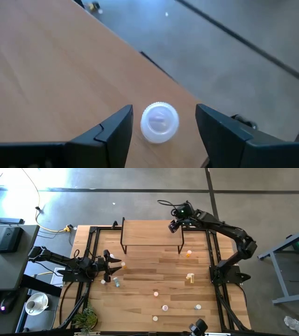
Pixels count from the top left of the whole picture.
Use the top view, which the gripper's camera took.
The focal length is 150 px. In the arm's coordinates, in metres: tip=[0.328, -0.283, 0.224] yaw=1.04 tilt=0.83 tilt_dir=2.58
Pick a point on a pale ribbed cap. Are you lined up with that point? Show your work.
Pale ribbed cap: at (159, 122)
Where the gripper would land if lowered vertically: (164, 118)
Gap right in the picture ≈ -0.004 m
Gap up in the picture ≈ -0.003 m
Picture right, in the arm's axes = (cos(yaw), sin(yaw)) = (cos(1.04), sin(1.04)) = (0.506, 0.862)
Picture up, in the arm's axes = (-sin(yaw), cos(yaw)) = (-0.862, 0.506)
Move = gap right · picture right + gap up · picture up = -0.004 · (0.506, 0.862) + (-0.003) · (-0.862, 0.506) = (0.001, -0.005) m
Goal = tip + move = (0.328, -0.283) + (0.001, -0.005) = (0.329, -0.288) m
Length of the move = √(0.001² + (-0.005)²) = 0.005 m
Lined up (within 0.02 m)? 0.005 < 0.02, so yes
